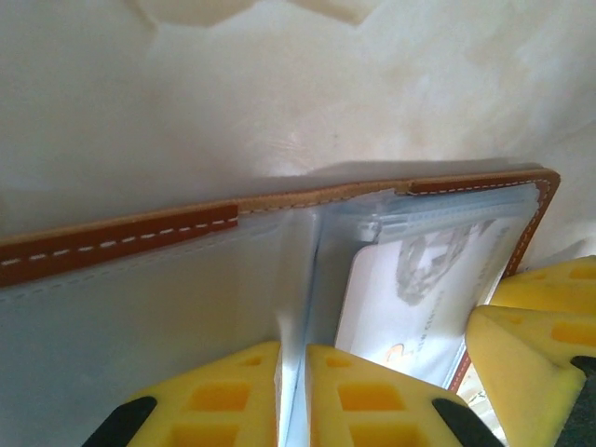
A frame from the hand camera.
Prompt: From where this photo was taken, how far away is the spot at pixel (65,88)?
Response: Around 5.1 cm.

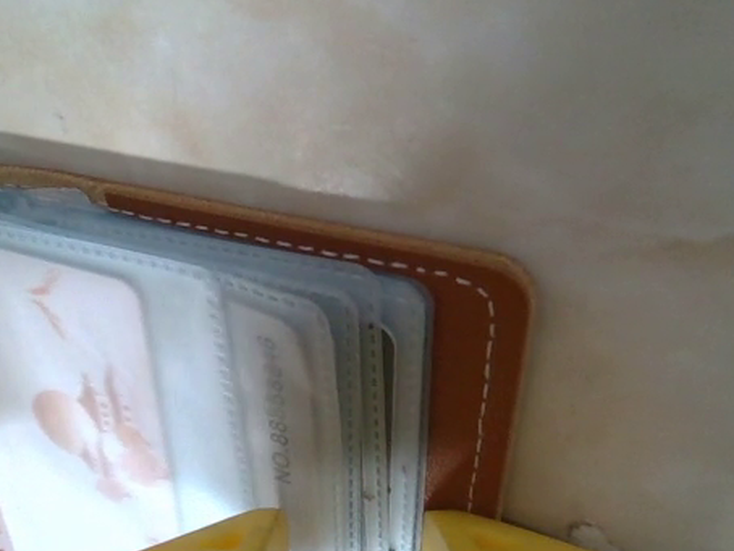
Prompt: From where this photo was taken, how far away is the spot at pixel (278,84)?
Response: Around 7.2 cm.

